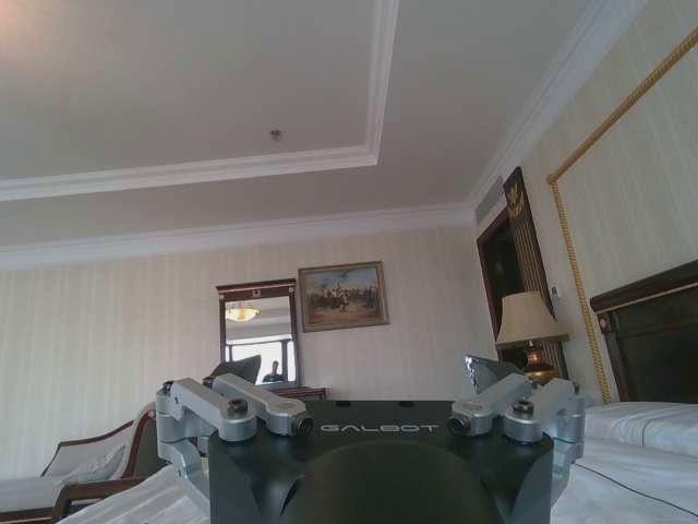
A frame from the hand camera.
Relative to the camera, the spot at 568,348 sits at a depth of 2.6 m.
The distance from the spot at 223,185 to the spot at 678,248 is 2.9 m.
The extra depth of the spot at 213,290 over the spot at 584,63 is 1.8 m.
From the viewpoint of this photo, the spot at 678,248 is 1.7 m away.
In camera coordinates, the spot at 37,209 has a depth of 3.4 m.
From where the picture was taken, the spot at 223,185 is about 3.3 m away.
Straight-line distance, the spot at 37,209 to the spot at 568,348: 4.0 m.
